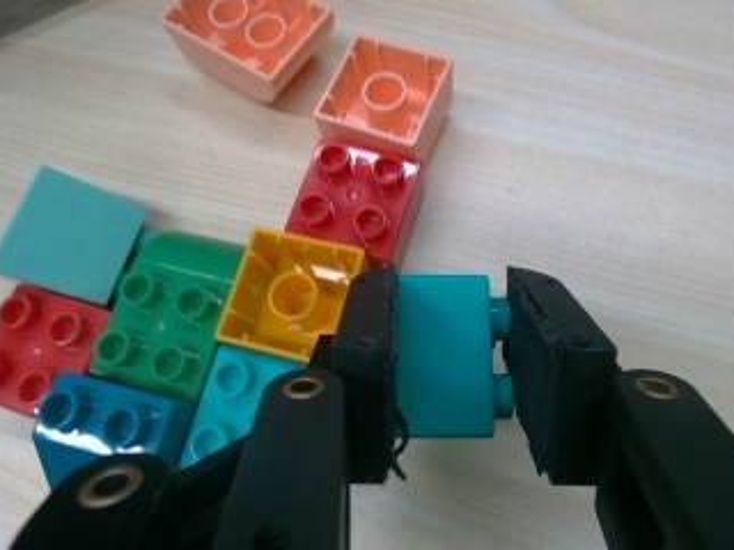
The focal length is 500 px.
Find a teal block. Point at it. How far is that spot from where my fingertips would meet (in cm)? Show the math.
Where the fingertips would meet: pixel (449, 303), depth ≈ 11.2 cm
Teal block: pixel (65, 246), depth ≈ 13.8 cm
Forward = object depth - fingertip depth = 13.8 - 11.2 = 2.6 cm
Right of the fingertips ≈ -10.5 cm
Down from the fingertips ≈ -1.4 cm
Distance = √(forward² + right² + down²) = √(2.6² + (-10.5)² + (-1.4)²) = 10.9 cm
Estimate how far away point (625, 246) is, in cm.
15.0
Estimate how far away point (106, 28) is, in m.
0.193
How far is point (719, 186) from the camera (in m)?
0.154
